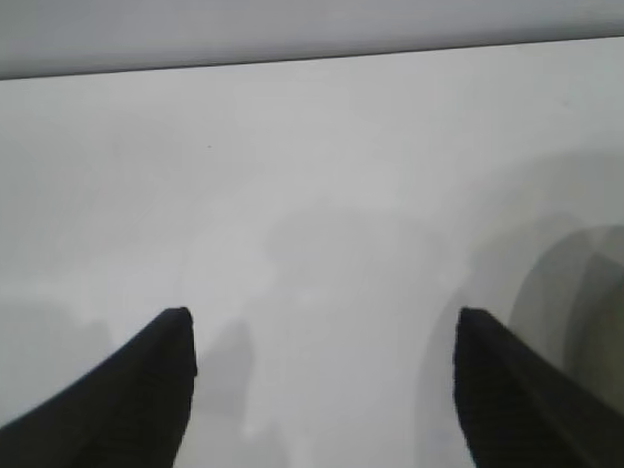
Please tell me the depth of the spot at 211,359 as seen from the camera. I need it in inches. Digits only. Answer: 10.5
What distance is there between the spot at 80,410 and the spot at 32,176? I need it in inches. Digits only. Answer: 8.2
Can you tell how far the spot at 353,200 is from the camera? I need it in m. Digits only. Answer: 0.320
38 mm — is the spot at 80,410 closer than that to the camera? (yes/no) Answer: No.
